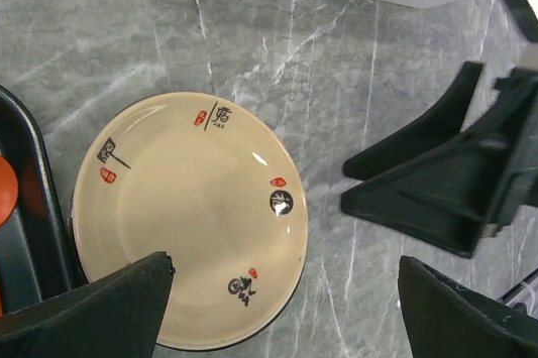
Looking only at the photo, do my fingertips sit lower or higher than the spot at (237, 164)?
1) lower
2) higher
1)
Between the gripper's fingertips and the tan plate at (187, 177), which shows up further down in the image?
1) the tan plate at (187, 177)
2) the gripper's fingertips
2)
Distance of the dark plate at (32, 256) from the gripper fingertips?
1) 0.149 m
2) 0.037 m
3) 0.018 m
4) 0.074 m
1)
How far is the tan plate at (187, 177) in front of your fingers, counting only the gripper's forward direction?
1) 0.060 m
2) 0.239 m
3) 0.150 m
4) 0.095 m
4)
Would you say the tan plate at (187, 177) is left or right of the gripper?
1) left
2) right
1)
